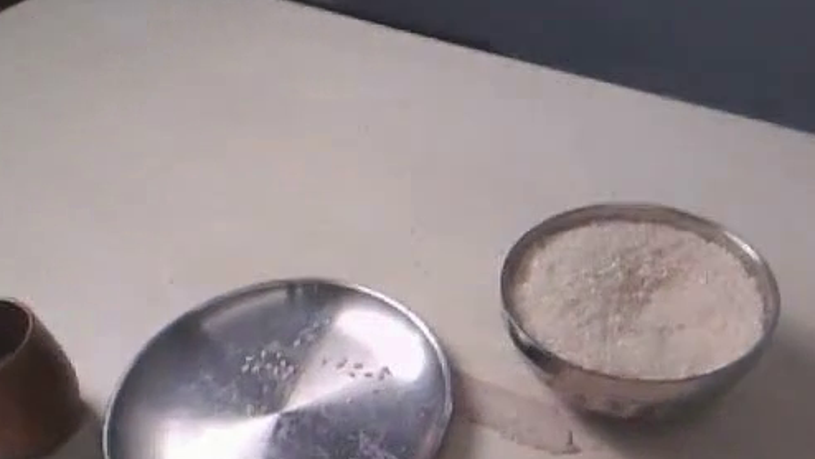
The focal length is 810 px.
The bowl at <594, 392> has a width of 5.3 inches.
